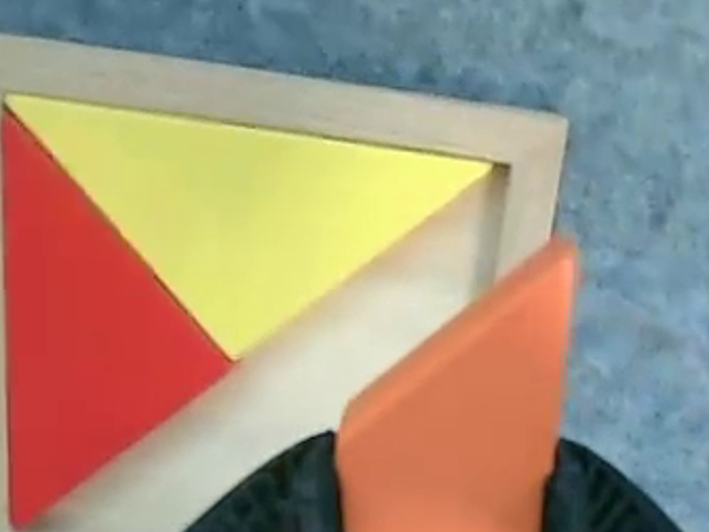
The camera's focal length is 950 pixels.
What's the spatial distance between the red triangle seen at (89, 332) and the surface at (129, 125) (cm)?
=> I'd say 4.5 cm.
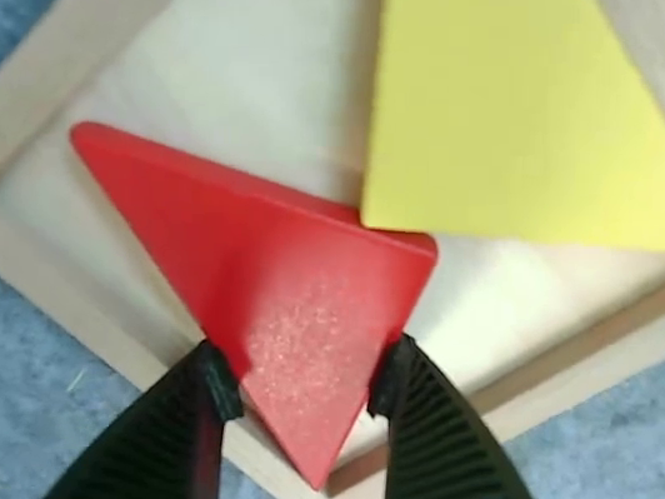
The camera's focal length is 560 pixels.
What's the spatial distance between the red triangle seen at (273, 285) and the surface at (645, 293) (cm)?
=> I'd say 7.6 cm.
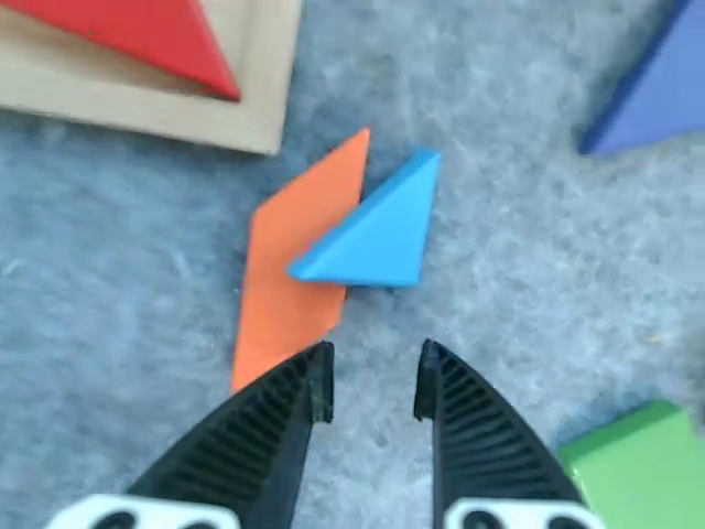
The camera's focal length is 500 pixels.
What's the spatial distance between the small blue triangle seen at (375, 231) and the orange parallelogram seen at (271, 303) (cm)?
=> I'd say 3.3 cm.
